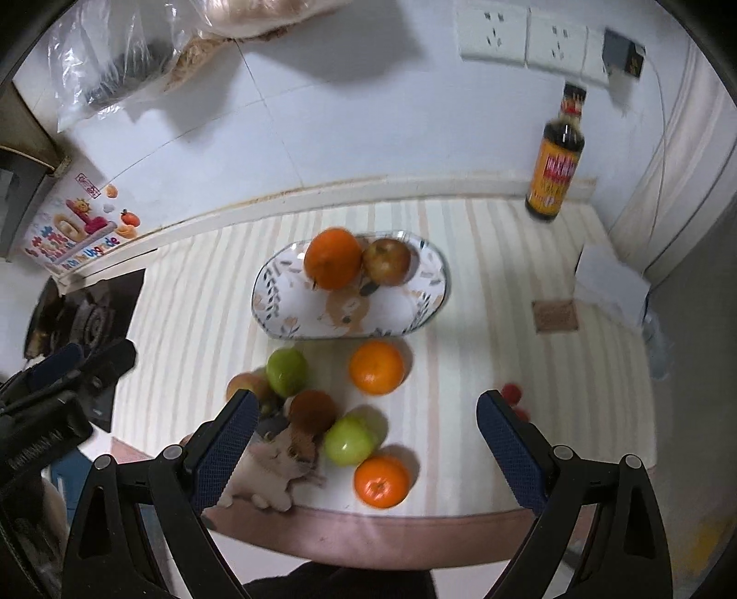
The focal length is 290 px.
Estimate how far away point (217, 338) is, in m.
0.418
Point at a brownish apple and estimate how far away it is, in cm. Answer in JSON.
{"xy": [387, 261], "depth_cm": 34.4}
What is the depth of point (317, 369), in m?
0.368
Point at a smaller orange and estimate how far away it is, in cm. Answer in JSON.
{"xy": [377, 367], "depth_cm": 30.8}
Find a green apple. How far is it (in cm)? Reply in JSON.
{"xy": [287, 371], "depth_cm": 32.7}
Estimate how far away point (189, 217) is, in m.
0.502
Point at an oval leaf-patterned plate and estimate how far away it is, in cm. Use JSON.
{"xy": [277, 299], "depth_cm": 41.2}
